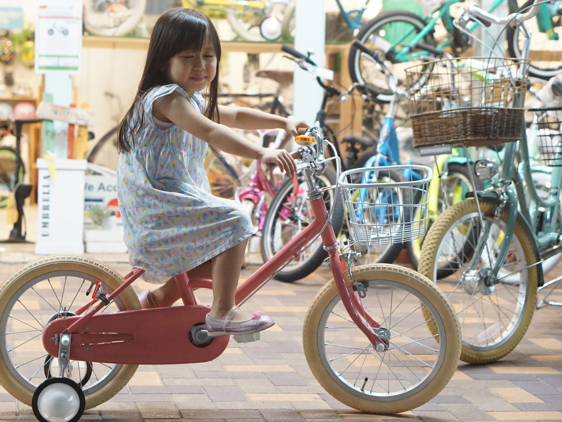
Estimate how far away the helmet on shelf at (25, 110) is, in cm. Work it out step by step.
Endpoints: (13, 111), (35, 111)
Real size ≈ 27.8 cm
Apparent size = 35 − 13 = 22 px
Focal length ≈ 750 px
Distance from the camera = focal length × real size ÷ apparent size = 750 × 27.8 ÷ 22 = 947.7 cm
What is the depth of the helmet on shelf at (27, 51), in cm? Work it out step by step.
Endpoints: (27, 40), (27, 66)
Real size ≈ 32.9 cm
Apparent size = 66 − 40 = 26 px
Distance from the camera = focal length × real size ÷ apparent size = 750 × 32.9 ÷ 26 = 949.0 cm
